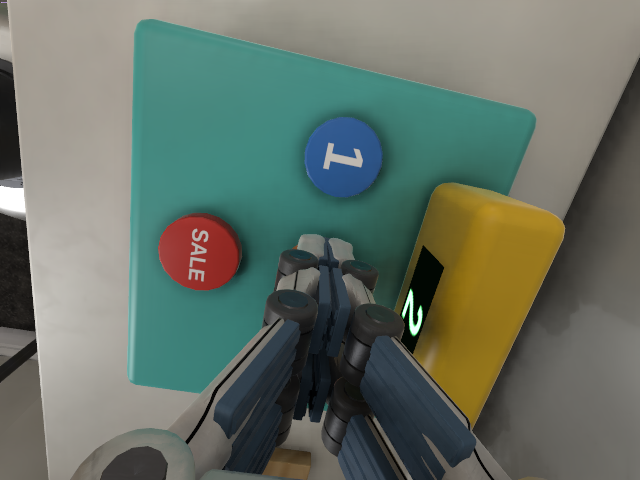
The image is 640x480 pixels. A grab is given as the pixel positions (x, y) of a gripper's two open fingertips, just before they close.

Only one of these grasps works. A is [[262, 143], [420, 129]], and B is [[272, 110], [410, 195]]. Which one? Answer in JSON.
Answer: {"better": "A", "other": "blocked"}

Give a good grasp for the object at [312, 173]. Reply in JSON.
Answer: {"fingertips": [[301, 201], [386, 107]]}

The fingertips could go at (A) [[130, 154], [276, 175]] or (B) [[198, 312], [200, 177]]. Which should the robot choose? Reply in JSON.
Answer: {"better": "B", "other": "misses"}

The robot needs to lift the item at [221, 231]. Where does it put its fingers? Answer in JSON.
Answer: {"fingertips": [[151, 209], [251, 285]]}

